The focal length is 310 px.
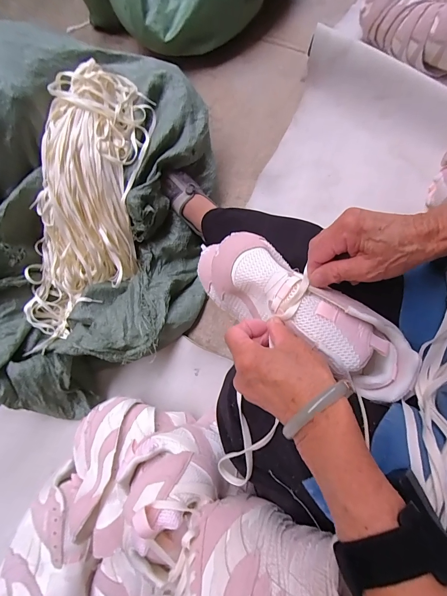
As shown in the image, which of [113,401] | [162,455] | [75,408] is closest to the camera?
[162,455]

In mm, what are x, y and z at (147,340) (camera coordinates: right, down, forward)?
(-147, 82, 591)

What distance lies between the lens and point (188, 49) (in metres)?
0.916

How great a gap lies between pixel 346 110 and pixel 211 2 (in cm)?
48.6

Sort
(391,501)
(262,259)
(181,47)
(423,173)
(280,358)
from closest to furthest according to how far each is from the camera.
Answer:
1. (391,501)
2. (280,358)
3. (262,259)
4. (423,173)
5. (181,47)

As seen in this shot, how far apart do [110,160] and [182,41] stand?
1.935 feet

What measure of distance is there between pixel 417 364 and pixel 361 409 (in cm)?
7.7

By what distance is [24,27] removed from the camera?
1.906 ft

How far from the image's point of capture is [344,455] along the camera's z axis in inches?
7.86

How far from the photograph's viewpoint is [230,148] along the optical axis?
864 millimetres

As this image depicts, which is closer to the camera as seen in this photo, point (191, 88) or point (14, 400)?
point (14, 400)

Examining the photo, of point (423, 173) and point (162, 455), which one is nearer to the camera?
point (162, 455)

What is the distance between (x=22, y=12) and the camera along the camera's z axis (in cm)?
124.9

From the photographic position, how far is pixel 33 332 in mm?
625

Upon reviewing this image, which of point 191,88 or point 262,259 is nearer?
point 262,259

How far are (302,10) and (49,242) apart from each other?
1137 millimetres

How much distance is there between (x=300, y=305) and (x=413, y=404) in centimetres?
16.8

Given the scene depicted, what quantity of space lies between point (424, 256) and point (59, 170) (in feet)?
1.953

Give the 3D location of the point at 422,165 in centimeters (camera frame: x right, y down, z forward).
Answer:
(51.7, -34.4, 79.3)

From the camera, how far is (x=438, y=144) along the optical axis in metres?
0.785

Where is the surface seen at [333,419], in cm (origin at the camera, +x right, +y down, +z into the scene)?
(7.7, 8.4, 21.2)

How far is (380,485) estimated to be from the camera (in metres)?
0.190

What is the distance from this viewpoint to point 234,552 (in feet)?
0.995
